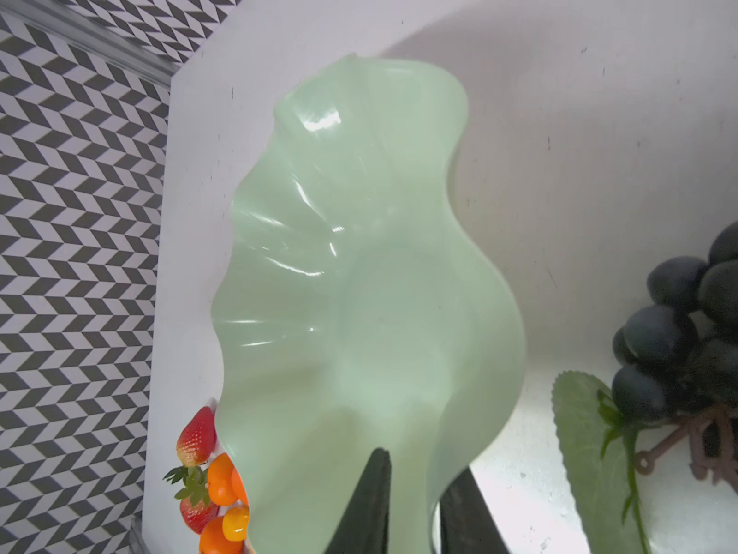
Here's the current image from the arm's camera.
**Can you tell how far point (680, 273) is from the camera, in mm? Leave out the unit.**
97

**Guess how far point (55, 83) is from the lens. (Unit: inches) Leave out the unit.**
19

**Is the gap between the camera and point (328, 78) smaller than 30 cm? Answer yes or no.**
yes

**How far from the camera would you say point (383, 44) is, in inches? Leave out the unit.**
9

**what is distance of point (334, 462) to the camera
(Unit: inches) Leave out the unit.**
7

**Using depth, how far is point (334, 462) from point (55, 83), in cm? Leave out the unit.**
63

